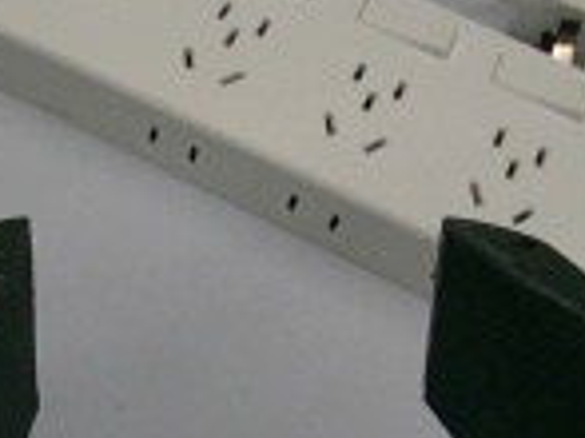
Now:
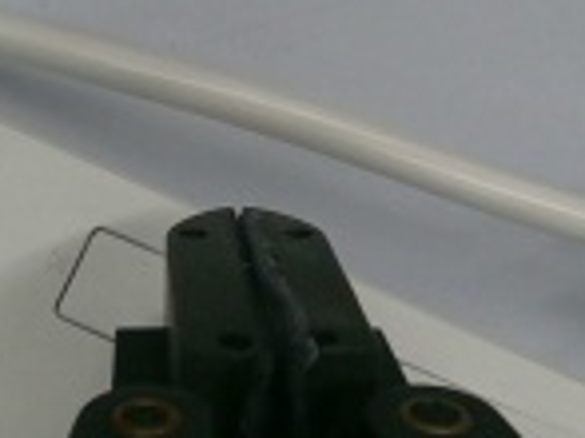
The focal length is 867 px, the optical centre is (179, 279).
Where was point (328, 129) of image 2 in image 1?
out of view
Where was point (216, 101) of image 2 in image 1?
out of view
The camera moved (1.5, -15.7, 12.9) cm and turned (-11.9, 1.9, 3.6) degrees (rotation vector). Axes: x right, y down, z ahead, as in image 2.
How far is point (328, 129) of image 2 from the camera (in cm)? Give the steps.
In image 1: out of view, so can't triangulate
Depth: about 13.0 cm
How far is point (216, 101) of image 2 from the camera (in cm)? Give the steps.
In image 1: out of view, so can't triangulate
Depth: about 13.2 cm
